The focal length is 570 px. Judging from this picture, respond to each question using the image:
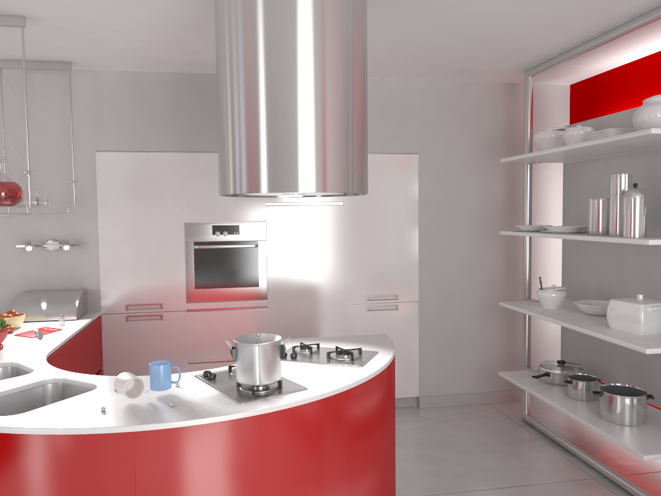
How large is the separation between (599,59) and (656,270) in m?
1.52

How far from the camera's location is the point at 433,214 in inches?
179

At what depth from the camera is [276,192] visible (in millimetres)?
2183

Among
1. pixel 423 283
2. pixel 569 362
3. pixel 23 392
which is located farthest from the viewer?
pixel 423 283

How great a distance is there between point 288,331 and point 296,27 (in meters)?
2.69

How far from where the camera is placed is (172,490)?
192 centimetres

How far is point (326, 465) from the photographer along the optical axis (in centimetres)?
223

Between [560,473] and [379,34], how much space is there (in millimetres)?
2810

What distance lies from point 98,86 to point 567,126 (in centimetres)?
341

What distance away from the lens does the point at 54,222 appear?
4.05 meters

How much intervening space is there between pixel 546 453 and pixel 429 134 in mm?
2445

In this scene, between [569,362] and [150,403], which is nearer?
[150,403]

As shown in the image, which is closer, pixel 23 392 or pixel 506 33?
pixel 23 392

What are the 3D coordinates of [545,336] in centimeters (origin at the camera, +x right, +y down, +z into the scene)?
(180, 74, 478)

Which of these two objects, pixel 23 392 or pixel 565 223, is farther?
pixel 565 223

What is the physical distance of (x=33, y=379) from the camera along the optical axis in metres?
2.44

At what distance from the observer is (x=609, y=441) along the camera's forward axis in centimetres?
390

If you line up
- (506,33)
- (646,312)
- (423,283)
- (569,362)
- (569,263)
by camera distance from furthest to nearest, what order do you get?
(423,283)
(569,263)
(569,362)
(506,33)
(646,312)

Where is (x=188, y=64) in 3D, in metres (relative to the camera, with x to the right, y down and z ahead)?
(-0.97, -1.26, 3.93)

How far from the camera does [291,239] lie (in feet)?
14.3

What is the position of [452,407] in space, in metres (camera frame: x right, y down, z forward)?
(0.98, 1.29, 4.61)

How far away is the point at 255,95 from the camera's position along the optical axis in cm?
218

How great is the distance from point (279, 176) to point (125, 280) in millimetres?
2413
